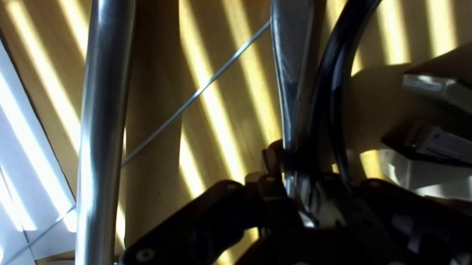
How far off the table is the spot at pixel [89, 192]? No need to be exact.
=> 0.03 m
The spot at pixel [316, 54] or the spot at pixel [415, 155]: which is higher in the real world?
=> The spot at pixel [415, 155]
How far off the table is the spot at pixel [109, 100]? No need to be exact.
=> 0.02 m
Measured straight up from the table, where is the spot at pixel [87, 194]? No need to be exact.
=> 0.03 m
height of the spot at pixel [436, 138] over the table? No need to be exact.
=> 0.02 m
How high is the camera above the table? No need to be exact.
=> 0.16 m
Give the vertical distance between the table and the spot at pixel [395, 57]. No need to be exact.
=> 0.00 m
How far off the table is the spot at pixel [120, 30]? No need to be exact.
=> 0.02 m
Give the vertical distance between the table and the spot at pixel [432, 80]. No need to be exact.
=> 0.02 m
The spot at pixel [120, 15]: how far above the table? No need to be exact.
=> 0.02 m
